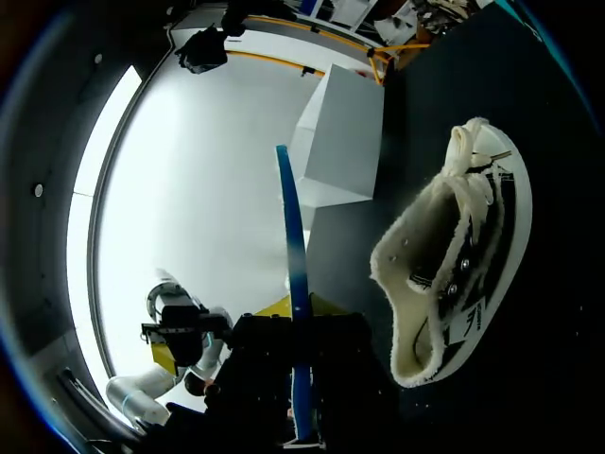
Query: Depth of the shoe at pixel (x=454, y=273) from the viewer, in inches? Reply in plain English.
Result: In this image, the depth of the shoe at pixel (x=454, y=273) is roughly 3.6 inches.
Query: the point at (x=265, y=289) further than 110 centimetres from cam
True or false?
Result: True.
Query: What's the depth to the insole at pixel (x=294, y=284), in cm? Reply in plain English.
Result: Measured from the camera, the insole at pixel (x=294, y=284) is 9.3 centimetres away.
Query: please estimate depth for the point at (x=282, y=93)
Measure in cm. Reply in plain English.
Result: Seen from the camera, the point at (x=282, y=93) lies at a depth of 150.6 centimetres.
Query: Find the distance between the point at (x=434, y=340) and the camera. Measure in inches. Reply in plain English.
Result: The distance between the lens and the point at (x=434, y=340) is 3.8 inches.
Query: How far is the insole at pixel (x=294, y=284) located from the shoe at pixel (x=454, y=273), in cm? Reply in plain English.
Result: The shoe at pixel (x=454, y=273) lies at a distance from the insole at pixel (x=294, y=284) of about 9.3 centimetres.
